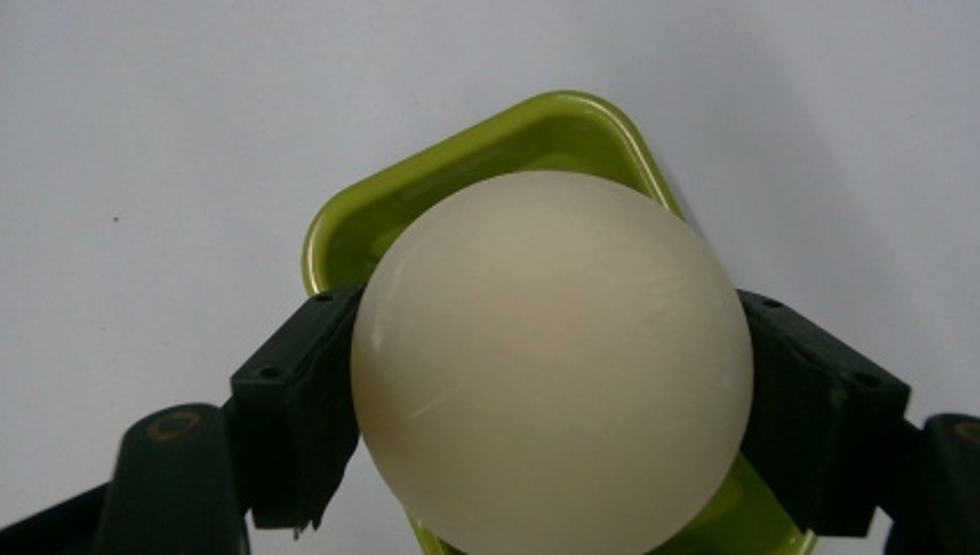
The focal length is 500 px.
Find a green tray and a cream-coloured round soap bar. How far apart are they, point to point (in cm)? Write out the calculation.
Green tray: at (567, 132), depth ≈ 13.1 cm
Cream-coloured round soap bar: at (553, 359), depth ≈ 7.3 cm
Difference across the image ≈ 5.1 cm
Depth difference = 13.1 − 7.3 = 5.8 cm
Straight-line distance = √(difference across the image² + depth difference²) = √(5.1² + 5.8²) = 7.7 cm
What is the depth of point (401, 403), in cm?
7.7
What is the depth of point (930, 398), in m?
0.146
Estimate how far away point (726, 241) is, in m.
0.154
